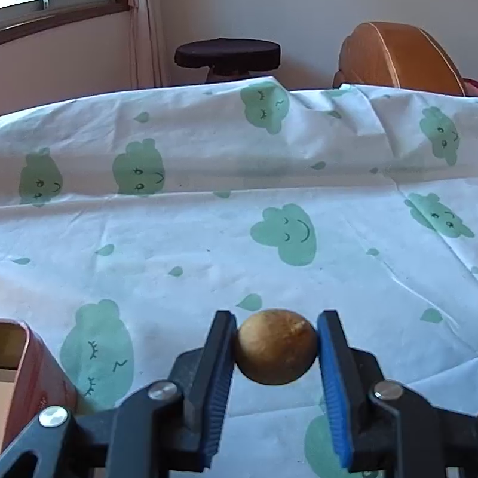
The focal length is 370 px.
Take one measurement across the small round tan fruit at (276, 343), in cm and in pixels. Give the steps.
Real size ≈ 2.5 cm
Edge pixels: (276, 308), (276, 386)
Size in pixels = 386 - 308 = 78 px
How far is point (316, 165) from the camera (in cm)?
30.2
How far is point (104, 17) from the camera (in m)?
1.580
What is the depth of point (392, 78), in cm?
110.4
